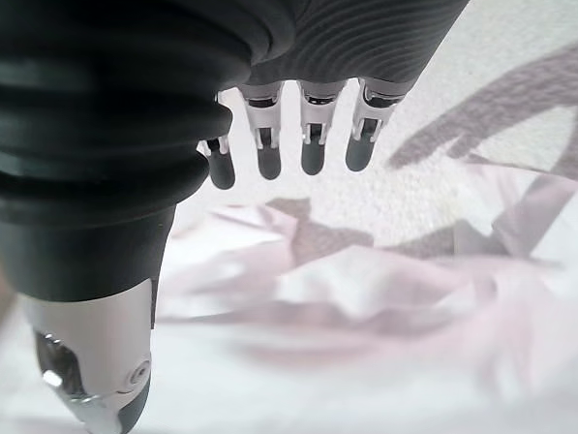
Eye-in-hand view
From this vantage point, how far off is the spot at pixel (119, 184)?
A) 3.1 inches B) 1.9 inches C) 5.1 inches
B
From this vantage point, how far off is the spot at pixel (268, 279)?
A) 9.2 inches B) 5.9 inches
A
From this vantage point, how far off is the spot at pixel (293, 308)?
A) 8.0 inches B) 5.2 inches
A
